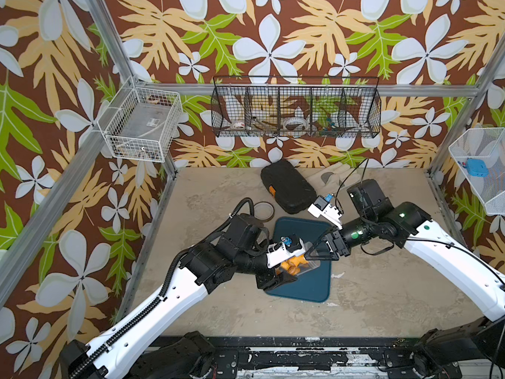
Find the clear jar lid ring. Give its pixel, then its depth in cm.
(264, 210), 109.2 cm
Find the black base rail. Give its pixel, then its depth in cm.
(227, 358), 76.5 cm
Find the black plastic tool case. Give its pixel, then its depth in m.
(284, 182), 1.103 m
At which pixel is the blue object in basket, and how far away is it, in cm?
(474, 167), 87.7 cm
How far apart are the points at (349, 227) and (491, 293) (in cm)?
27.8
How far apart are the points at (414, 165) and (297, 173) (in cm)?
55.9
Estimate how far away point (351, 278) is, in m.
0.923
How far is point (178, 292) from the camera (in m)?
0.463
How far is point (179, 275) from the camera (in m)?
0.485
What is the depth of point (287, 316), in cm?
84.4
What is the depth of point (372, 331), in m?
0.819
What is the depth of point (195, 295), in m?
0.472
